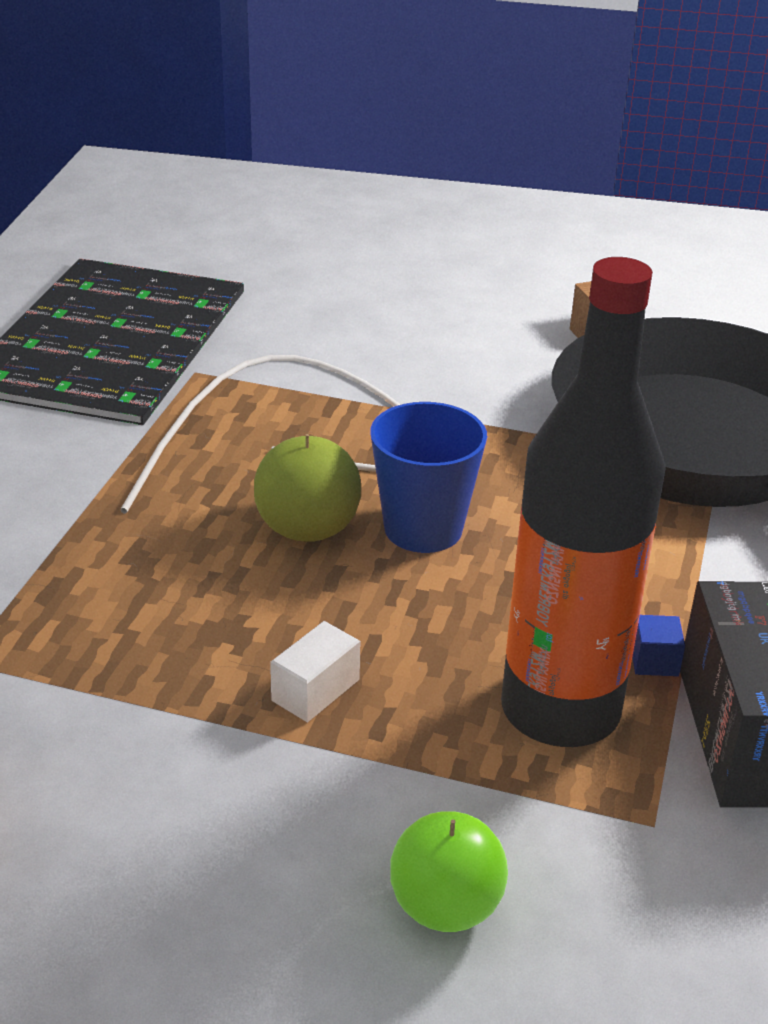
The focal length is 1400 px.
distance the bottle located at 586,529 and the book located at 110,339
A rough figure will do. Tell me briefly.

Approximately 602 mm.

distance the cube located at 658,646 and the cup located at 426,490
A rough figure will do. Tell me briefly.

Approximately 190 mm.

distance the spot at pixel 634,514 and the spot at pixel 457,822
A rough figure will do. Tell me briefly.

Approximately 189 mm.

distance the spot at pixel 16,790 and the spot at pixel 73,835
A rough figure will do. Tell me briefly.

Approximately 51 mm.

distance the spot at pixel 78,270 and the spot at pixel 655,337
A rough figure will do. Tell me briefly.

Approximately 542 mm.

Depth ordering question: the cup located at 426,490 in front of the book located at 110,339 relative to the camera? Yes or no?

Yes.

The bottle located at 586,529 closer than 1000 mm to the lens? Yes or no?

Yes.

closer to camera: the cube located at 658,646 or the spot at pixel 55,344? Tell me briefly.

Should be the cube located at 658,646.

